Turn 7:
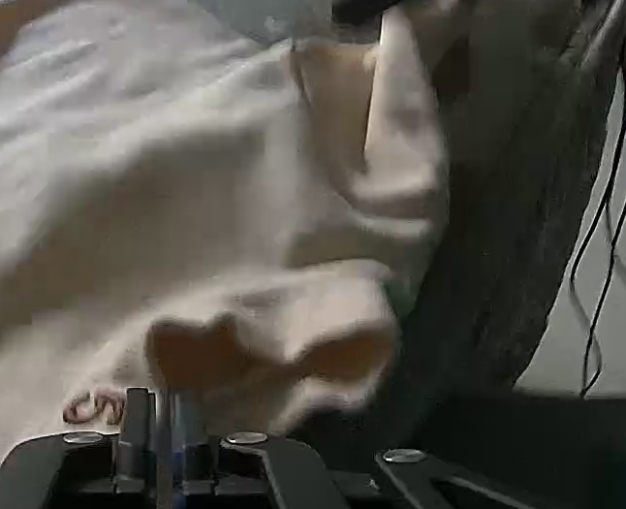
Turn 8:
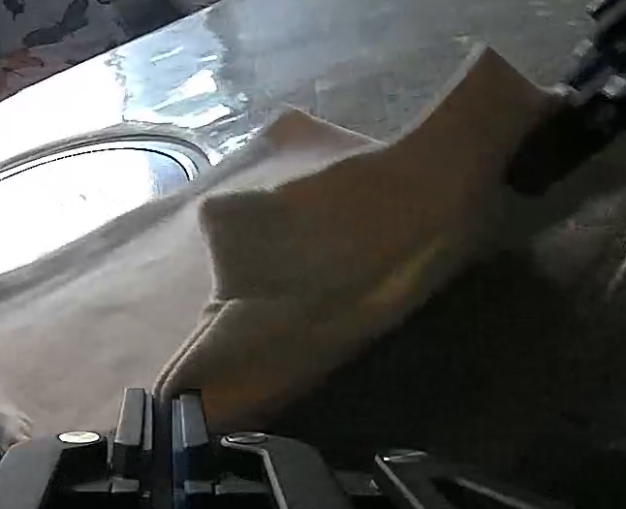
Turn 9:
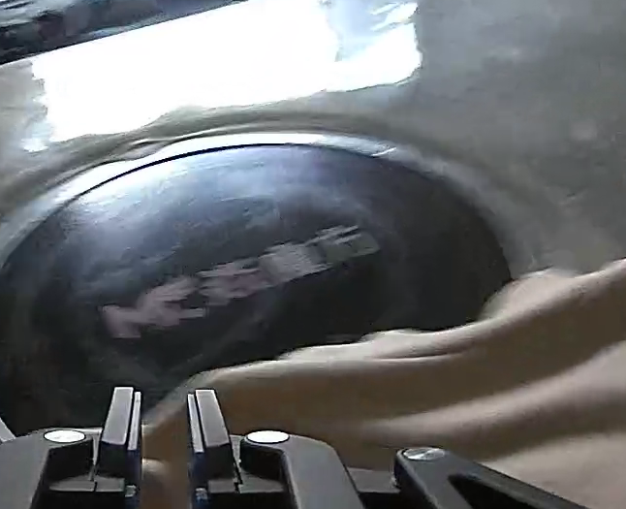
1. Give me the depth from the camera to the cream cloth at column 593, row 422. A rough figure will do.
195 mm
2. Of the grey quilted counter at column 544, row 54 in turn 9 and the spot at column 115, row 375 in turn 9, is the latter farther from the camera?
no
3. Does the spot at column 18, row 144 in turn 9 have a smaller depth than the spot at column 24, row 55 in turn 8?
yes
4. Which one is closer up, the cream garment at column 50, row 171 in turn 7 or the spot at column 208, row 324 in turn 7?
the spot at column 208, row 324 in turn 7
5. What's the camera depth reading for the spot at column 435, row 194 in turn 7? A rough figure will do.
251 mm
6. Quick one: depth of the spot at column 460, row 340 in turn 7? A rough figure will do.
262 mm
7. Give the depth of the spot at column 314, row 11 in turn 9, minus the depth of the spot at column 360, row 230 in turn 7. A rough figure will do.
324 mm
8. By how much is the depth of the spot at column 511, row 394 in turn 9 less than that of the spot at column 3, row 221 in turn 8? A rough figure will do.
280 mm
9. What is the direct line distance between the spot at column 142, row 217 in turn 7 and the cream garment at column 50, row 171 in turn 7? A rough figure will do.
52 mm
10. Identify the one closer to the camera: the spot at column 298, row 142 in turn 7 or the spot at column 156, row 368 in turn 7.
the spot at column 156, row 368 in turn 7
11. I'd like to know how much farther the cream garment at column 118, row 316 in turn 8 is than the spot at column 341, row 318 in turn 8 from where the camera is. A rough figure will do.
153 mm
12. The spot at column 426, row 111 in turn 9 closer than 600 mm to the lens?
yes
